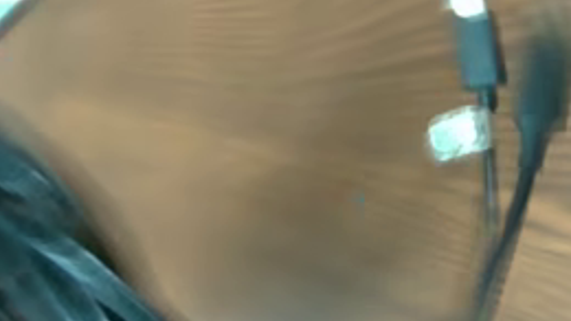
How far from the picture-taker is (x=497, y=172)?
0.347m

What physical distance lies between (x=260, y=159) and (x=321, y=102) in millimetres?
77

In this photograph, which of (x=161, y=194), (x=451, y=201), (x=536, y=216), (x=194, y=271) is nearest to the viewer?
(x=536, y=216)

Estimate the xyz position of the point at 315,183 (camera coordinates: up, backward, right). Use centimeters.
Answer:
(-1.5, -46.6, 2.1)

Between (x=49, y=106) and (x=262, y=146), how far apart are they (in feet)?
1.507

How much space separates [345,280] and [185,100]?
9.72 inches

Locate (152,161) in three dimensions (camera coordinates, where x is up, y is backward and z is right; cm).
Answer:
(-0.1, -65.6, -11.7)

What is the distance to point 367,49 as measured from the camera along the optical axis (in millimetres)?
432

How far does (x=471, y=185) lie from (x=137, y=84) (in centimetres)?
41.3

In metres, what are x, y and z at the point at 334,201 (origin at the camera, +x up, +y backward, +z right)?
(-0.026, -0.448, 0.032)

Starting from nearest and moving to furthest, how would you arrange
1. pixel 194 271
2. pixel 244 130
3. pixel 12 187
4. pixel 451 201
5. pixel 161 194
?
1. pixel 12 187
2. pixel 451 201
3. pixel 244 130
4. pixel 194 271
5. pixel 161 194

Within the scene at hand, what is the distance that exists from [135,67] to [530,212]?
46.3cm

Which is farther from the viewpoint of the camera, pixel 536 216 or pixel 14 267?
pixel 536 216

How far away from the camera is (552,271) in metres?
0.319

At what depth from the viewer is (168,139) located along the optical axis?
24.98 inches

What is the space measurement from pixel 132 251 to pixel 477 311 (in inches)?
15.91

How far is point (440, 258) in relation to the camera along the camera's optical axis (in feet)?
1.231

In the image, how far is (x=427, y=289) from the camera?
0.381 metres

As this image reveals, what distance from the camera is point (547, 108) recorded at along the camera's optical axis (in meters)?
0.327

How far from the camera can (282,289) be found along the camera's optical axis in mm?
489

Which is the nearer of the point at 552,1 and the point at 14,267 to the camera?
the point at 14,267

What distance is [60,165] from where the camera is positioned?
84.9cm

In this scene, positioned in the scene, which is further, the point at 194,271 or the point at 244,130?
the point at 194,271
